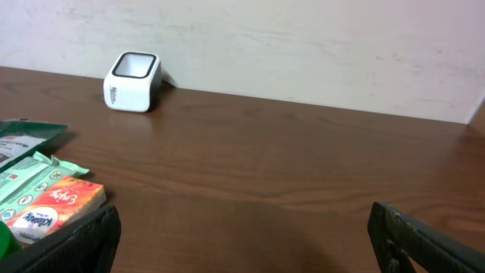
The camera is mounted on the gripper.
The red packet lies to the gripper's left.
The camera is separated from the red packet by 259mm.
